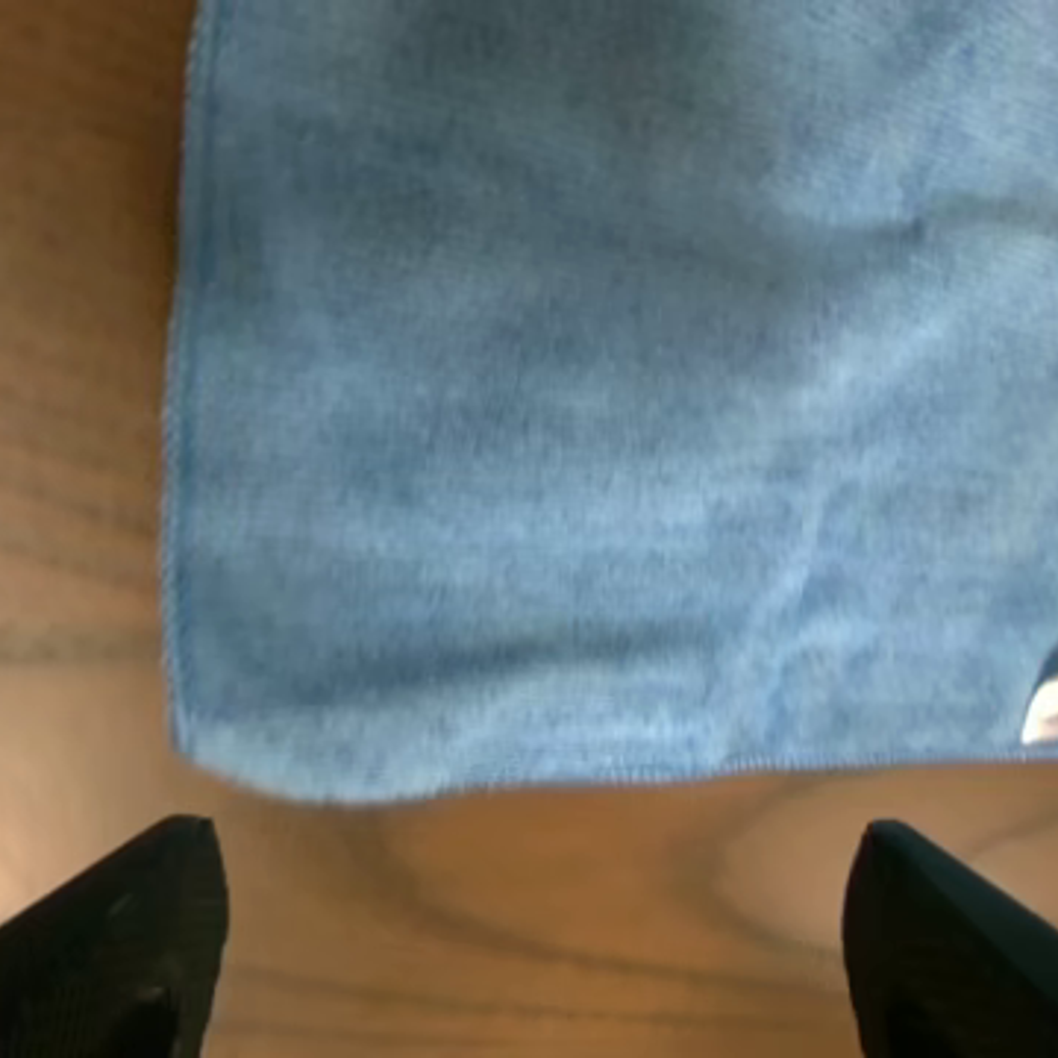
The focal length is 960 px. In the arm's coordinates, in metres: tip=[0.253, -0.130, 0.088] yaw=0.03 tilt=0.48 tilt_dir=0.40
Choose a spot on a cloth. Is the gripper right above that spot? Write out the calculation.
Cloth: pixel (727, 310)
Going straight down, the gripper lands at: (294, 568)
Error right in the image ~ 0.095 m
Error up in the image ~ 0.047 m
Image right, in the arm's axes = (cos(yaw), sin(yaw)) = (cos(0.03), sin(0.03)) = (1.000, 0.030)
Image up, in the arm's axes = (-sin(yaw), cos(yaw)) = (-0.030, 1.000)
Move = error right * image right + error up * image up = 0.095 * (1.000, 0.030) + 0.047 * (-0.030, 1.000) = (0.094, 0.050) m
Target = tip + move = (0.253, -0.130) + (0.094, 0.050) = (0.347, -0.080) m
Distance to move = sqrt(0.094**2 + 0.050**2) = 0.106 m
Lined up (within 0.02 m)? 0.106 >= 0.02, so no
